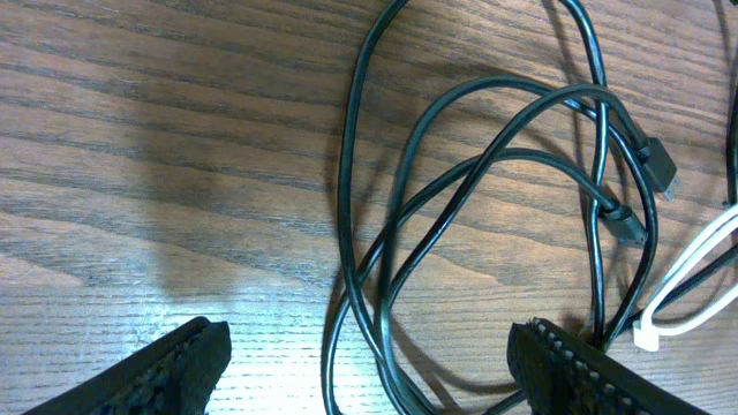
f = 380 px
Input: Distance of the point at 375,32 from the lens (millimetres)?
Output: 137 mm
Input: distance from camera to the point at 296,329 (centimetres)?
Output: 15 cm
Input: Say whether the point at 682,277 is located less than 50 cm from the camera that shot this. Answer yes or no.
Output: yes
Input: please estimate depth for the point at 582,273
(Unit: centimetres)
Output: 18 cm
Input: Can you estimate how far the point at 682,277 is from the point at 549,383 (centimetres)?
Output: 17 cm
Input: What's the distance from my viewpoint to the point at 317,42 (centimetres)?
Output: 13 cm
